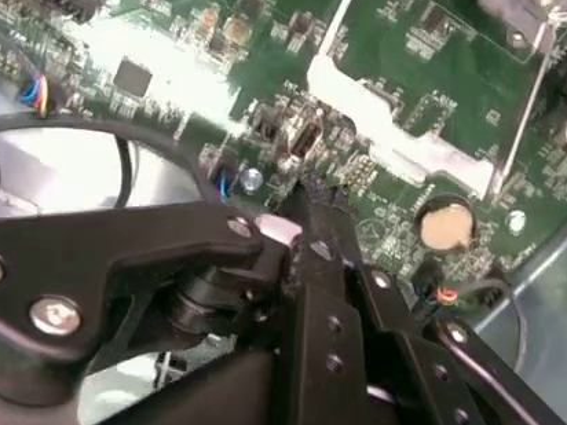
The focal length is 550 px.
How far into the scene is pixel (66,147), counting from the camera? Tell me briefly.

Pixel (66,147) is at a depth of 20.8 centimeters.

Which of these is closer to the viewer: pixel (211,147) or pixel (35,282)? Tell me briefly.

Of pixel (211,147) and pixel (35,282), the lower depth value goes to pixel (35,282).

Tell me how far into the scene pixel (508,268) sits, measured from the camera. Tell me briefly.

Pixel (508,268) has a depth from the camera of 21.8 centimeters.

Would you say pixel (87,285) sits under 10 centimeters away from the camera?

yes

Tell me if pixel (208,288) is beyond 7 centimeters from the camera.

yes

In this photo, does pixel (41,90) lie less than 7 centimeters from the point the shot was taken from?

no

